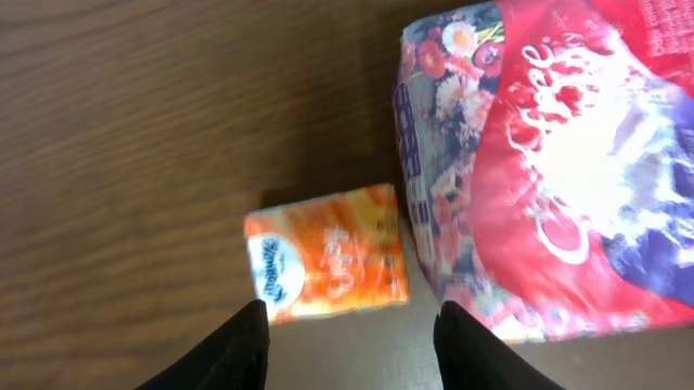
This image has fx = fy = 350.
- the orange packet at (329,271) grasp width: 70 mm
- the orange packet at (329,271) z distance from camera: 160 mm
